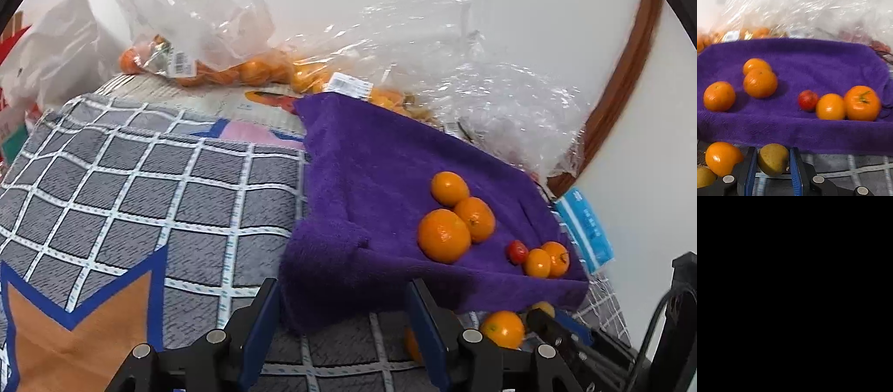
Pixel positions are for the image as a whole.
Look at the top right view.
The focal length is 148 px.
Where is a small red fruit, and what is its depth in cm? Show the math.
Location: (808, 100)
Edges: (804, 110), (811, 90)
Size in the image = sqrt((811 - 804)^2 + (110 - 90)^2) = 21 px
Real size: about 2.3 cm
Depth = focal length * real size / size in the image = 148 * 2.3 / 21 = 16.2 cm
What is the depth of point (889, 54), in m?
0.244
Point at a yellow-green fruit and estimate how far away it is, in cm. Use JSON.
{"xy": [773, 164], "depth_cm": 10.4}
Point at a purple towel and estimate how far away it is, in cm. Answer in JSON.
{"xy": [795, 66], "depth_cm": 23.9}
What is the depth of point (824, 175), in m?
0.120
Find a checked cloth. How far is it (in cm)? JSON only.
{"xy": [878, 178], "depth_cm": 10.5}
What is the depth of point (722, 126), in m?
0.132
